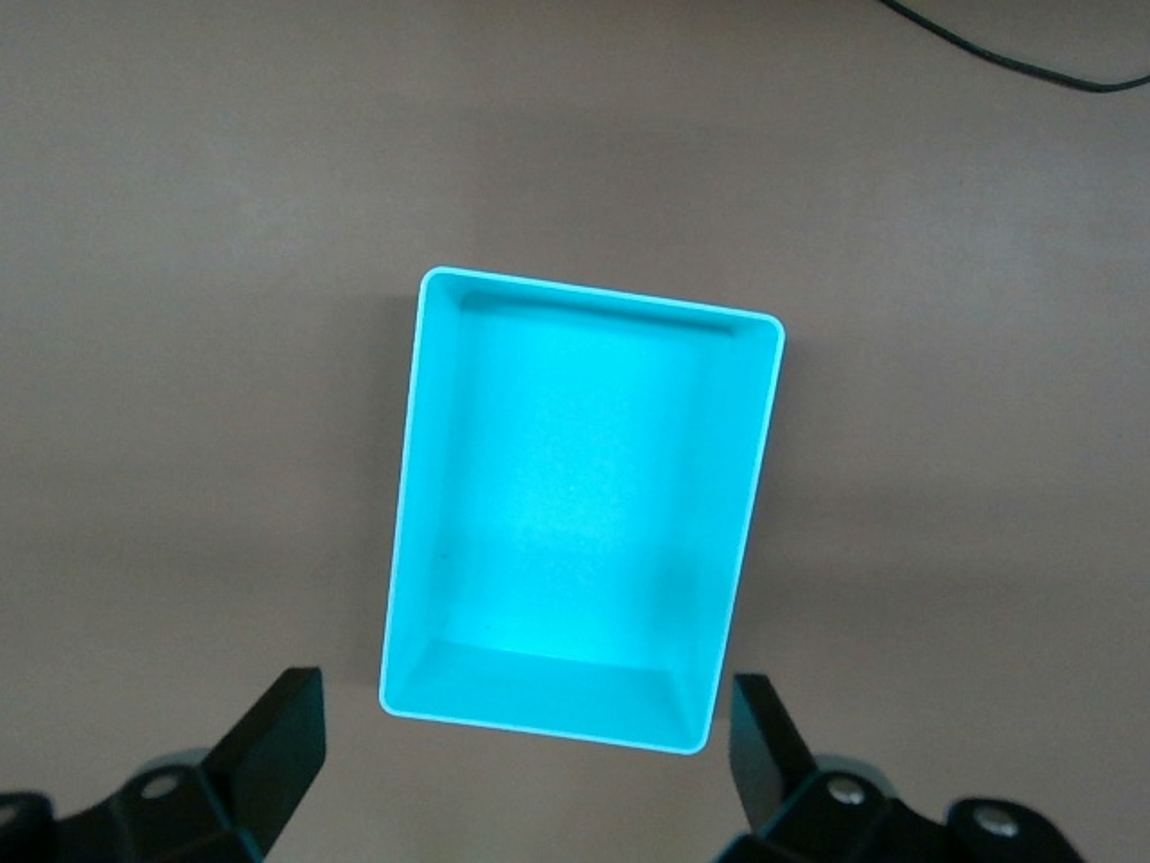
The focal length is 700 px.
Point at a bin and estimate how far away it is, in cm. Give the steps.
Location: (541, 691)
Endpoints: (400, 488), (747, 536)
Size in the image = √((747 - 400)² + (536 - 488)²) = 350 px
True size ≈ 24.3 cm
Distance from the camera = focal length · true size / size in the image = 700 · 24.3 / 350 = 48.6 cm
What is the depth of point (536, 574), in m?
0.57
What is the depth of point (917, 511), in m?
0.57
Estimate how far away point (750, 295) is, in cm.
54.1
